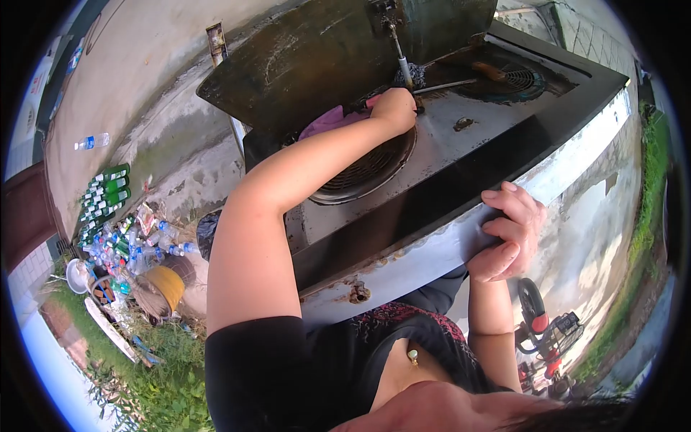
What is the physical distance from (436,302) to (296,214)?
397 mm

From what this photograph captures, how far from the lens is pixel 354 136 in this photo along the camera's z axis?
25.4 centimetres

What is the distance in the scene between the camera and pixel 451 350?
0.21m

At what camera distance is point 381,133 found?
0.909 feet

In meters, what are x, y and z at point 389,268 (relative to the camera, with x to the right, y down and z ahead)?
(0.041, 0.043, 0.190)

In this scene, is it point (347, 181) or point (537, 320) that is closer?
point (347, 181)

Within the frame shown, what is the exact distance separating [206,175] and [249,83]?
0.89 meters

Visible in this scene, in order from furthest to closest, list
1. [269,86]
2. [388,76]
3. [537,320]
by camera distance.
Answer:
[537,320] > [388,76] > [269,86]

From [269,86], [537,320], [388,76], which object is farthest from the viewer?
[537,320]

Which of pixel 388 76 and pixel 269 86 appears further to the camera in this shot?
pixel 388 76

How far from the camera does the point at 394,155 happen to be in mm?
339

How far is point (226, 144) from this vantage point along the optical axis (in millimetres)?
896

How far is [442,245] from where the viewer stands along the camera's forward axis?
18.0 centimetres

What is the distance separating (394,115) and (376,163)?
8.9 centimetres

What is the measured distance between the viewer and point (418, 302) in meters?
0.47

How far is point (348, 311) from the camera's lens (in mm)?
217

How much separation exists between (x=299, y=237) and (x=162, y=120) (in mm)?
944

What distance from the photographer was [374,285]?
0.20 meters

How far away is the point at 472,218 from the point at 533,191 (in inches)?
3.09

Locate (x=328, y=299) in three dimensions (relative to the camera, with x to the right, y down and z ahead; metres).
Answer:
(-0.014, 0.079, 0.208)

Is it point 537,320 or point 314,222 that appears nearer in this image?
point 314,222

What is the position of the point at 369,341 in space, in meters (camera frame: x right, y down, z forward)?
(0.029, 0.127, 0.205)

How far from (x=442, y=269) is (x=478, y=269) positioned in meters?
0.04
